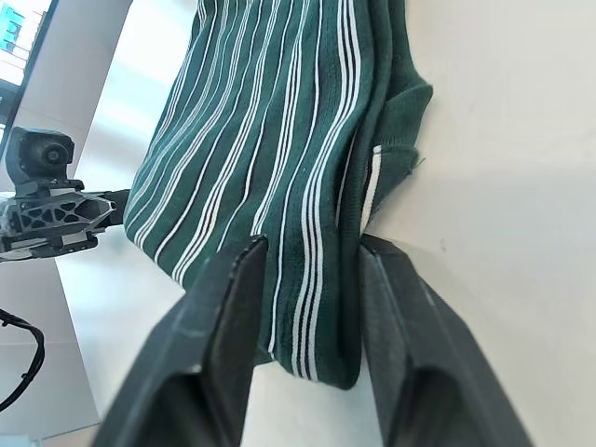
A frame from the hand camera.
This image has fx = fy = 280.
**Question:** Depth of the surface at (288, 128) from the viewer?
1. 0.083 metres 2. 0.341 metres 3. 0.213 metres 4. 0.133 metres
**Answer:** 4

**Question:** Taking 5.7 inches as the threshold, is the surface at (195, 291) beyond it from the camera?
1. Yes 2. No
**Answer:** 2

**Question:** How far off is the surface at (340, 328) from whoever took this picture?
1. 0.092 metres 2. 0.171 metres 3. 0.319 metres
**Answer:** 1

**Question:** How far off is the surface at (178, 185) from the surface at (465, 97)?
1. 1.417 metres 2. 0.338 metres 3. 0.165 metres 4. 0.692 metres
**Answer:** 3

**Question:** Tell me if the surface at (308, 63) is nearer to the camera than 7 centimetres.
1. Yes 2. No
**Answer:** 2

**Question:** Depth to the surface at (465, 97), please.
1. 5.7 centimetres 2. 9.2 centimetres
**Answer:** 2

